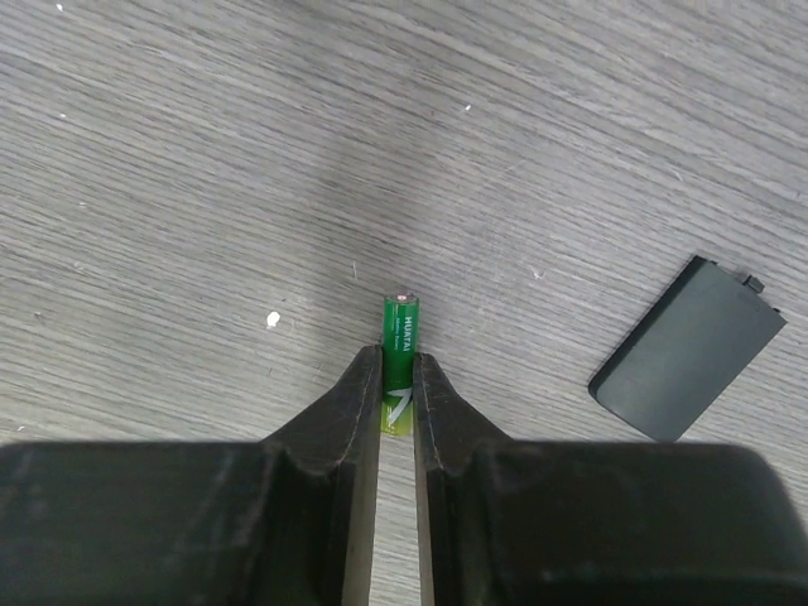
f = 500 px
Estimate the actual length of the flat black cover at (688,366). approx. 0.059 metres
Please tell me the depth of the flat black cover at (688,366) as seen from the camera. approx. 0.158 metres
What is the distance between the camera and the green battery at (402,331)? approx. 0.140 metres
